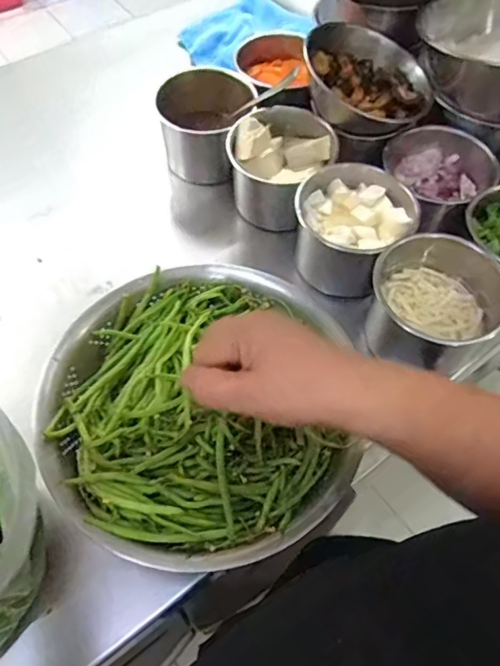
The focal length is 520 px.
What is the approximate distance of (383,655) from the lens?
0.36m

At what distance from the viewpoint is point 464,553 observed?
14.46 inches

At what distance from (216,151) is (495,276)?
1.106ft

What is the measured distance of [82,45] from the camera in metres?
0.85

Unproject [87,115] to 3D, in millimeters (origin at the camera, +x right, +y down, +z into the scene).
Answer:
(-285, -383, 916)

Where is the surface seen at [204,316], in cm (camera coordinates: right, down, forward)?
(-4.1, -1.5, 46.5)

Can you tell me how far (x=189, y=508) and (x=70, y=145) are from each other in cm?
78.2

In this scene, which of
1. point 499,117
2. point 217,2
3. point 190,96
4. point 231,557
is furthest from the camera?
point 217,2

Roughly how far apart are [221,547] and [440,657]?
165mm

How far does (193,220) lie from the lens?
0.67 m

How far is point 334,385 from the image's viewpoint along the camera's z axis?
30.0cm

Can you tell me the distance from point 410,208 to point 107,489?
0.39m

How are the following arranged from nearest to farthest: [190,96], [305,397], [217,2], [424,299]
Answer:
[305,397], [424,299], [190,96], [217,2]

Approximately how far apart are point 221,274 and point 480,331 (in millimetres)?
254

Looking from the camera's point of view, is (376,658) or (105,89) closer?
(376,658)

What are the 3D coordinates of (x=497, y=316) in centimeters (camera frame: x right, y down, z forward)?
(23.7, -1.6, 50.0)

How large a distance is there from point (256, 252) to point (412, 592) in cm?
39.9

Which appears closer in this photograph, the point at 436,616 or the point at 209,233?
the point at 436,616

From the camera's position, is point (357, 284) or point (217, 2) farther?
point (217, 2)

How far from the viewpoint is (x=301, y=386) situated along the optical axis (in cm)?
30.5

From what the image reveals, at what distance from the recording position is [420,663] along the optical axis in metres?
0.36

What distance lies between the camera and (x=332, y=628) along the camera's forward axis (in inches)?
14.68

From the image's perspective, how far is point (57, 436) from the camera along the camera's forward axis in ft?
1.31
